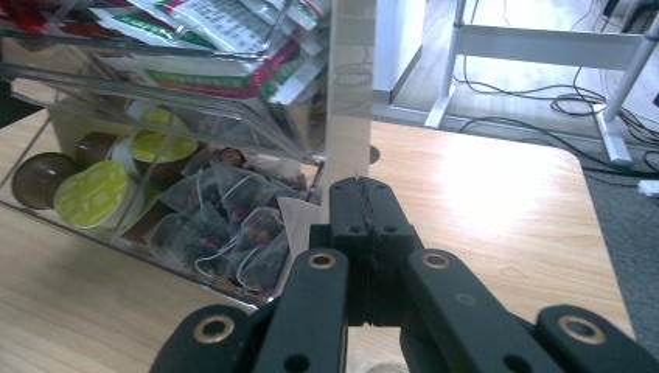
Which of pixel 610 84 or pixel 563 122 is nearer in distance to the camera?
pixel 563 122

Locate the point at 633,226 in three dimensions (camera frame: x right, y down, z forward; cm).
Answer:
(104.3, 13.7, 114.9)

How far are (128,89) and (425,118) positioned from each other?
172.7 centimetres

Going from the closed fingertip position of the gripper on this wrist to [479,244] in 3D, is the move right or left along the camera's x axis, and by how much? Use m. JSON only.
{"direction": "right", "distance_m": 0.129}

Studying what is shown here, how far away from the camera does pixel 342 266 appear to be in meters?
0.070

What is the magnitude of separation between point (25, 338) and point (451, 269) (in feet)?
1.100

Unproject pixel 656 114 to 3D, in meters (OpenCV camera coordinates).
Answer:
(1.646, -0.361, 1.689)

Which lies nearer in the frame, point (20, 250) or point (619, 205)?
point (20, 250)

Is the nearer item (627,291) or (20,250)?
(20,250)

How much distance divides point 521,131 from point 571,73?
0.792 m

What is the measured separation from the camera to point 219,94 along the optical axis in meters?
0.163

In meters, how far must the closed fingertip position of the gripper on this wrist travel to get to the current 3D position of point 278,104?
0.076

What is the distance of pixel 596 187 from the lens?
130.5 centimetres

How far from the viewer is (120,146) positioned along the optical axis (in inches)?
11.66

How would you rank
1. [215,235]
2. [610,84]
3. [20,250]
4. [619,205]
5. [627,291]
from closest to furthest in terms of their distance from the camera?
[215,235], [20,250], [627,291], [619,205], [610,84]

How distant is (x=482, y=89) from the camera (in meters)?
1.957

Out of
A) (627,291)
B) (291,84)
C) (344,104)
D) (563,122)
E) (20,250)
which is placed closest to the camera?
(291,84)

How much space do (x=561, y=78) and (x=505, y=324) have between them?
2.444m

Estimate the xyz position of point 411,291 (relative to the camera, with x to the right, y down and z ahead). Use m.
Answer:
(0.017, 0.022, 0.070)

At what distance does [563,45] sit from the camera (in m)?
1.471

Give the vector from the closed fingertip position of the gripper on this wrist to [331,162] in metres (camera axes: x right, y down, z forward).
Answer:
(-0.007, -0.021, 0.095)

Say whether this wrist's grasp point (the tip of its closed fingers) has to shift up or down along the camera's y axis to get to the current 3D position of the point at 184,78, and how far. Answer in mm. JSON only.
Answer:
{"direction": "up", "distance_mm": 58}

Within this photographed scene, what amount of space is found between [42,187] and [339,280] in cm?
31.7

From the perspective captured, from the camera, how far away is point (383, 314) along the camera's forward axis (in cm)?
8.2

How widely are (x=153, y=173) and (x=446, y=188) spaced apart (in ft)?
0.939

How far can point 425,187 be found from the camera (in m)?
0.371

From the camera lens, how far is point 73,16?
0.177 metres
